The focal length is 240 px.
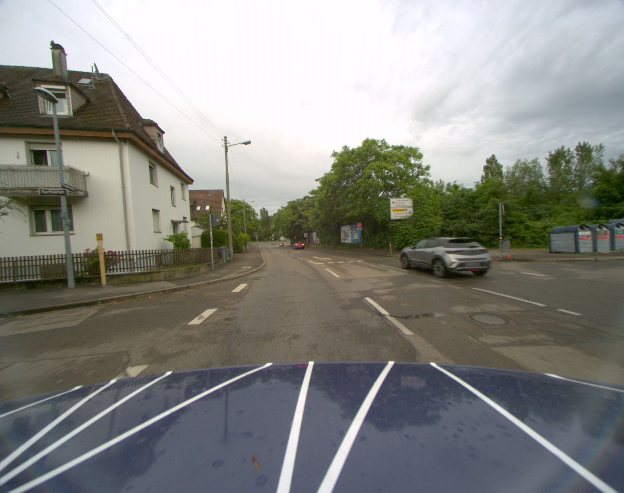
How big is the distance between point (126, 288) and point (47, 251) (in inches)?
254

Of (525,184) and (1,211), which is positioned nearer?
(1,211)

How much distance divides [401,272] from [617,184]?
2058 cm

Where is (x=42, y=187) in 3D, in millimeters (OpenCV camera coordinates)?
(-11368, -2478, 9924)

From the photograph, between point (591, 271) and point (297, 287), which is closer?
point (297, 287)

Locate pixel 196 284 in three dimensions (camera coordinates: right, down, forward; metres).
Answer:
(-4.40, 1.45, 9.04)

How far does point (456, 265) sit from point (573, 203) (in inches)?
992

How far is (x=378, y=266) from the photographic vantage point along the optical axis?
44.1 feet

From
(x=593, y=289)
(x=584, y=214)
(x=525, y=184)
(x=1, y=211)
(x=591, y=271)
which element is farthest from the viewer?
(x=525, y=184)

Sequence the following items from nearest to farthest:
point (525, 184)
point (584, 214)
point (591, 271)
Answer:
1. point (591, 271)
2. point (584, 214)
3. point (525, 184)

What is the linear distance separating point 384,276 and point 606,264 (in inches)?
410

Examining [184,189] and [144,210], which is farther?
[184,189]

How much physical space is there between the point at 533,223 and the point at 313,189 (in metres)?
20.0

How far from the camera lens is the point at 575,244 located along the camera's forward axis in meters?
13.7

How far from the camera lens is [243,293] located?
25.7 feet

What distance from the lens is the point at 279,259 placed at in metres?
22.1

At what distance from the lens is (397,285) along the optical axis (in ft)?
26.7

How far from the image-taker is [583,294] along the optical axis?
6.17 m

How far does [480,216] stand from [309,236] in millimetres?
41936

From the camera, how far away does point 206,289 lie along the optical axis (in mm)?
8758

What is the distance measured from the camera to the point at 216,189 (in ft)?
147

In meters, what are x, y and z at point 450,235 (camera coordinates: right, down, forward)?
(14.36, -1.12, 24.61)

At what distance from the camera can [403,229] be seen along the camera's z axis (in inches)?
792
